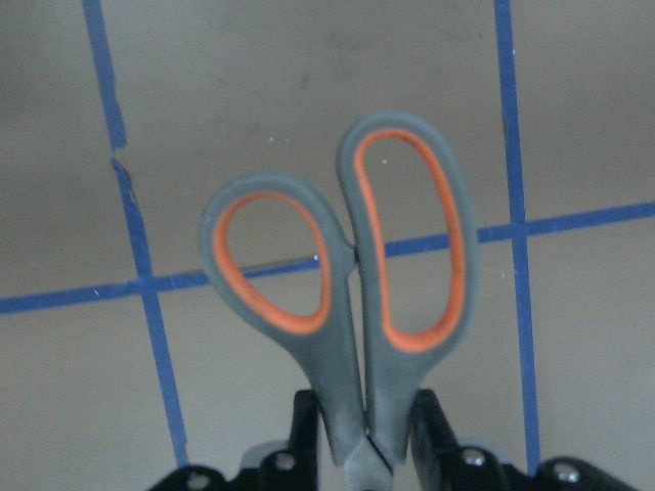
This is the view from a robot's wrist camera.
What's the 3D distance point (497, 137) to point (48, 322), in centimeters?
=> 30.3
What's the 3D distance point (434, 60) to point (235, 34), in centimeters?
=> 11.9
What's the 3D distance point (338, 120) to point (99, 353), in centimeters?
=> 20.9
In this image, is point (434, 60) over 40 centimetres away from the camera?
=> No
I need to know: is point (497, 137) over 70 centimetres from the camera?
=> No
